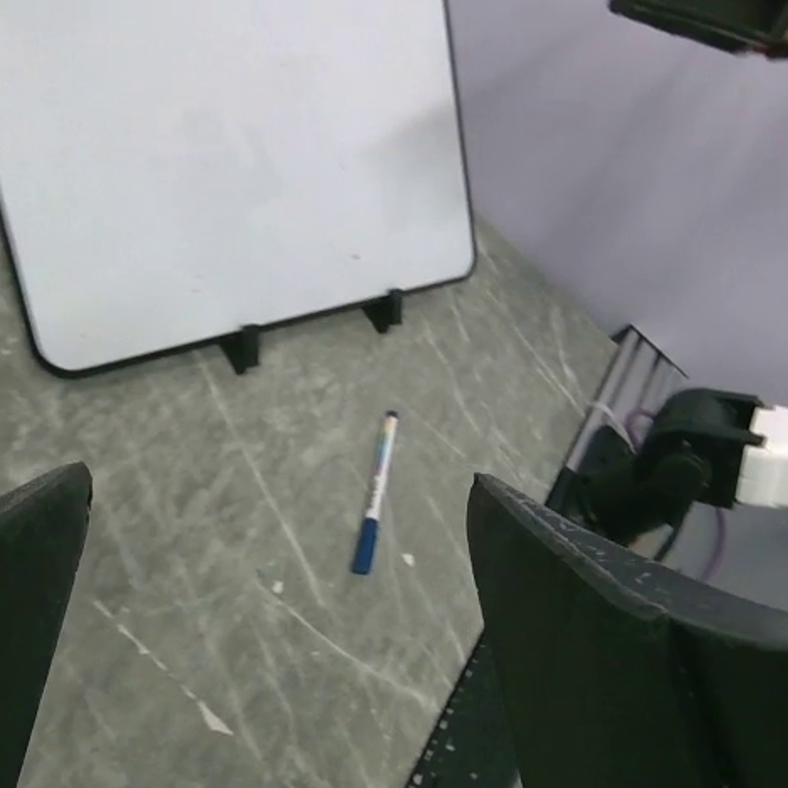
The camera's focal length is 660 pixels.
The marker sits 32.7cm from the gripper's fingertips.
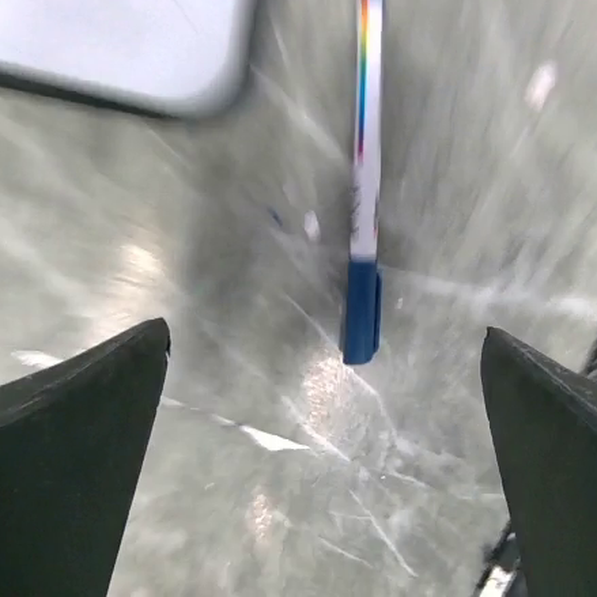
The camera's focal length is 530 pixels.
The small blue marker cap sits 6.0cm from the gripper's fingertips.
